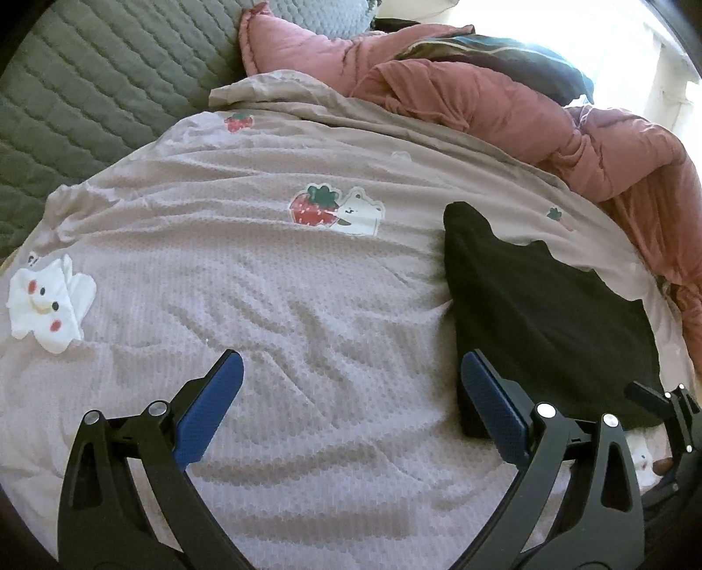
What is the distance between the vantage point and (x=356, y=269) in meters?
0.216

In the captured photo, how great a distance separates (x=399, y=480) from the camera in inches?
4.36

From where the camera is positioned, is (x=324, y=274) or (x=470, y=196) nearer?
(x=324, y=274)

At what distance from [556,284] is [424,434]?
0.249 meters

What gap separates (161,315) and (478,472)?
0.232 meters

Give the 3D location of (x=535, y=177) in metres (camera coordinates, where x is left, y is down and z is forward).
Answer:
(-0.381, -0.211, 0.433)

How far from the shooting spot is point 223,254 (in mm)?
200

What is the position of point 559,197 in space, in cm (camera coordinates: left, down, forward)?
(-44.0, -17.3, 42.4)

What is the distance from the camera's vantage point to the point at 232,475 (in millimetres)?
96

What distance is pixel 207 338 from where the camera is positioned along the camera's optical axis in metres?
0.153

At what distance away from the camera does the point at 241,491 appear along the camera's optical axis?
89 mm

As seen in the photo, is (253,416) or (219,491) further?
(253,416)

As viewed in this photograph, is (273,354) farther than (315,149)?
No

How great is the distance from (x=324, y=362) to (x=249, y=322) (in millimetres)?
56

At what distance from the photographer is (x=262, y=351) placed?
0.155 meters

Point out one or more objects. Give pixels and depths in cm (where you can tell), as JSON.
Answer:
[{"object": "padded headboard", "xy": [88, 88]}, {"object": "bed sheet", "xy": [263, 307], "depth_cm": 17.7}, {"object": "bunched quilt", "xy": [505, 110], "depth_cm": 39.1}]

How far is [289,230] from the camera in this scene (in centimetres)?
22.7

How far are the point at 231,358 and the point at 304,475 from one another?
0.225 ft
